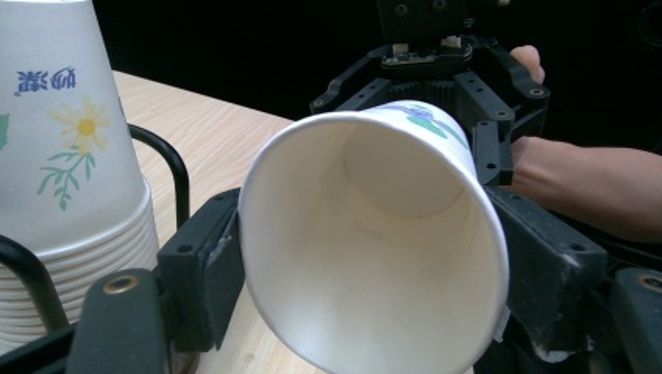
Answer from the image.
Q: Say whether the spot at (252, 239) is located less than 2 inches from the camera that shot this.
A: Nope
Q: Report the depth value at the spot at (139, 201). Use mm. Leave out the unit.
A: 144
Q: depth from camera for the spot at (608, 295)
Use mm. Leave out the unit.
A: 57
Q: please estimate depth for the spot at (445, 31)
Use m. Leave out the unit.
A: 0.18
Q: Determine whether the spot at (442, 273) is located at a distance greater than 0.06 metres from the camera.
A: Yep
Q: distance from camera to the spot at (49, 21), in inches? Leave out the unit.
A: 4
